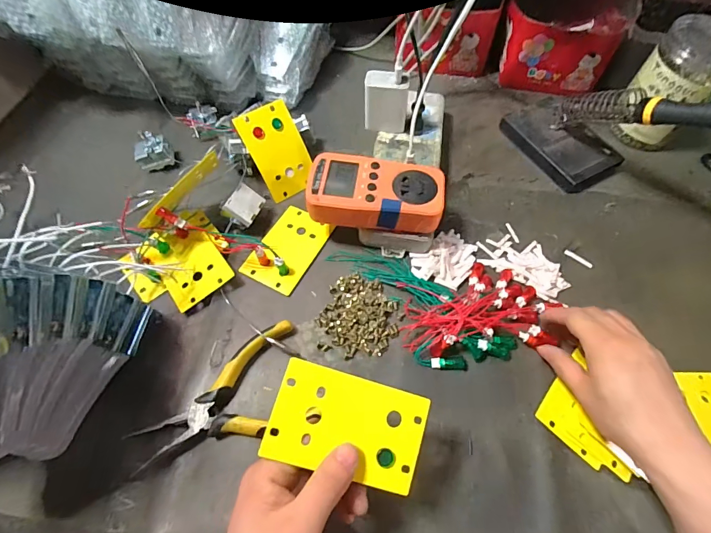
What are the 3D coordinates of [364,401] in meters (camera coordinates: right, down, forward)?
(0.006, 0.087, 0.237)

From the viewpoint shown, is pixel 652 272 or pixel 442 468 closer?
pixel 442 468

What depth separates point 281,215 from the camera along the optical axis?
16.22 inches

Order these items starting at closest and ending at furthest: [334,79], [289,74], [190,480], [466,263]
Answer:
[190,480] → [466,263] → [289,74] → [334,79]

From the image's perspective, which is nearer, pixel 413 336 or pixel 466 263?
pixel 413 336

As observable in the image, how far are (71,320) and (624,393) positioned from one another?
0.382 m

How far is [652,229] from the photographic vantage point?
413 mm

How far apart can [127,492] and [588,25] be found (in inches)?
28.34

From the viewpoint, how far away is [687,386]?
1.056 ft

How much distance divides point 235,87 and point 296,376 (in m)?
0.397

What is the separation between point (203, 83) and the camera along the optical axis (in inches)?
18.89

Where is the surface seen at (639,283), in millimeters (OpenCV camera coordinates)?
(294, 18, 376)

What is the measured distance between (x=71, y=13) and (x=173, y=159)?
157 millimetres

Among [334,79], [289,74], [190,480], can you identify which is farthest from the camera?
[334,79]

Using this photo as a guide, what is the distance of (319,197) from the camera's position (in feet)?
1.130

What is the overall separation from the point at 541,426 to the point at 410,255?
0.193m

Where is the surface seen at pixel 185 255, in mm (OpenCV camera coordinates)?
(-169, -10, 376)

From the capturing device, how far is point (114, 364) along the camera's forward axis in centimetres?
31.5

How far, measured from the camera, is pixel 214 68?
443 mm

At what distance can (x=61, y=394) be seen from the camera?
0.919 feet

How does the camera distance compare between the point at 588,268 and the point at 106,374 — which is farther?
the point at 588,268

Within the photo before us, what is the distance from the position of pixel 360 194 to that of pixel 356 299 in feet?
0.322

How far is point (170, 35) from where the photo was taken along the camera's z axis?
39.0cm
